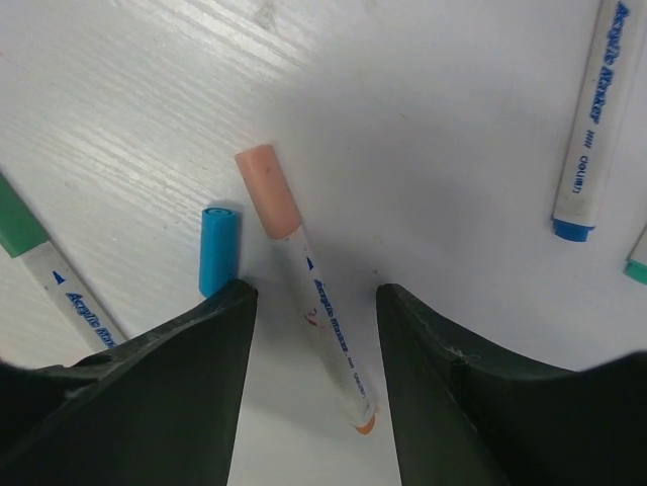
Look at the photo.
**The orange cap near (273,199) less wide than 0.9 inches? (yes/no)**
Yes.

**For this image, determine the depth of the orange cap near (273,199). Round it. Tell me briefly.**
Around 5 inches.

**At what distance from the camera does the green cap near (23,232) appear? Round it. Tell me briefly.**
Somewhere near 5 inches.

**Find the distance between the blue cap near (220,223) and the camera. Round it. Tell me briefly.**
About 5 inches from the camera.

